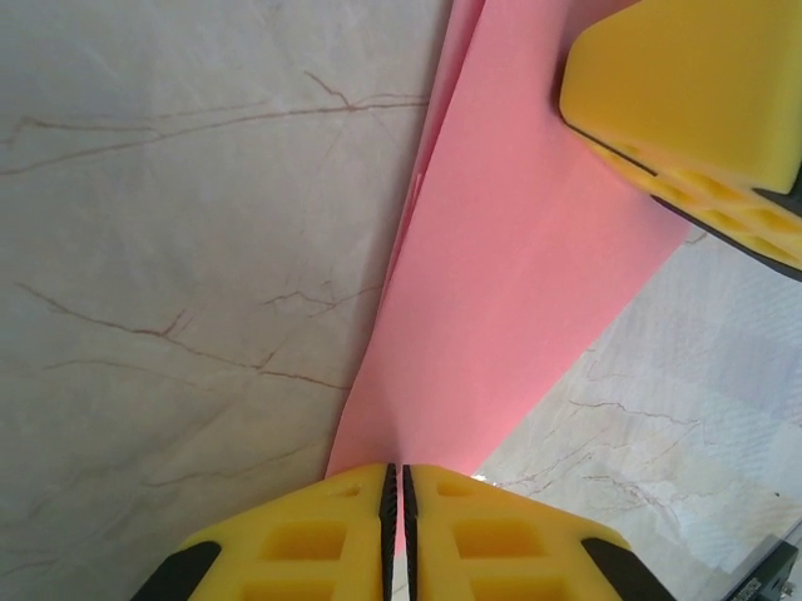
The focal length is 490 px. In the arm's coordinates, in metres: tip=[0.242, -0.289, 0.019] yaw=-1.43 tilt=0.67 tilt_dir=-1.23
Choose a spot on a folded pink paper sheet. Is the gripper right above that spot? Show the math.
Folded pink paper sheet: at (501, 312)
Spot straight below the gripper: (386, 478)
Gap right in the picture: about 0.028 m
Gap up in the picture: about 0.029 m
Picture right, in the arm's axes = (cos(yaw), sin(yaw)) = (cos(-1.43), sin(-1.43)) = (0.140, -0.990)
Picture up, in the arm's axes = (-sin(yaw), cos(yaw)) = (0.990, 0.140)
Move = gap right * picture right + gap up * picture up = 0.028 * (0.140, -0.990) + 0.029 * (0.990, 0.140) = (0.033, -0.024) m
Goal = tip + move = (0.242, -0.289) + (0.033, -0.024) = (0.275, -0.313) m
Length of the move = sqrt(0.033^2 + (-0.024)^2) = 0.041 m
Lined up (within 0.02 m)? 0.041 >= 0.02, so no
